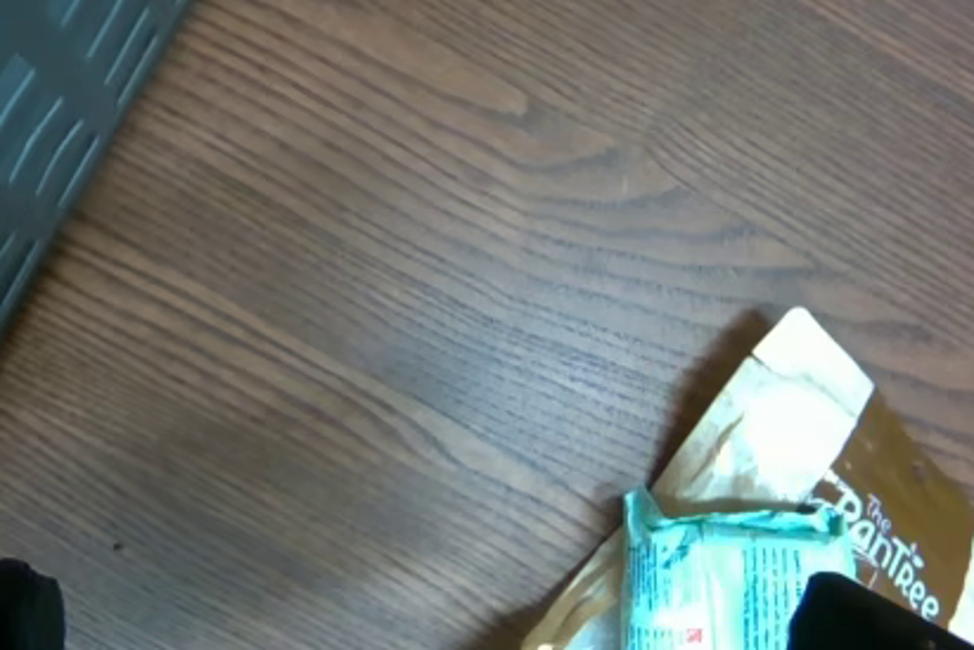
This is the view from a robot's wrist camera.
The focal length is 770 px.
[INFO] the packet at 799,440 lateral position vs fingertips (m; count right as positive): +0.132
